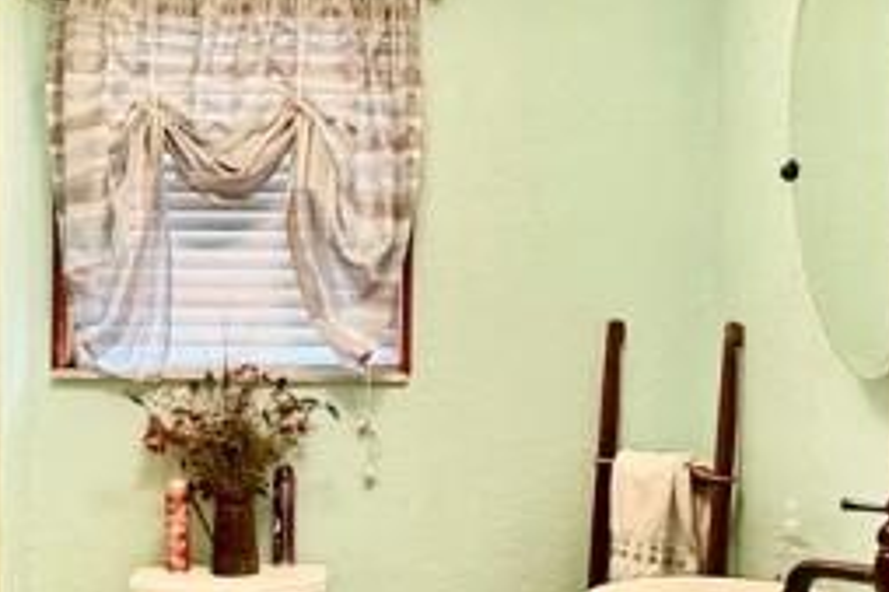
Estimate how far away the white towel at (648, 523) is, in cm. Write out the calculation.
Endpoints: (654, 451), (654, 577)
Physical span ≈ 27.0 cm
Span in pixels = 577 - 451 = 126 px
Focal length ≈ 1120 px
Distance from the camera = focal length × physical span / span in pixels = 1120 × 27.0 / 126 = 240.0 cm
